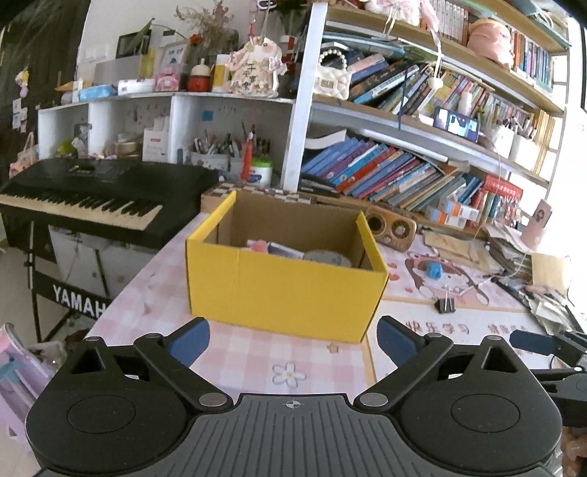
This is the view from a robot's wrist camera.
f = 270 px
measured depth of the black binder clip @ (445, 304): 44.9cm
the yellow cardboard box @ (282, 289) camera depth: 31.7cm
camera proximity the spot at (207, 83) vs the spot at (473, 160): the spot at (207, 83)
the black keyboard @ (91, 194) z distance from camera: 61.4cm
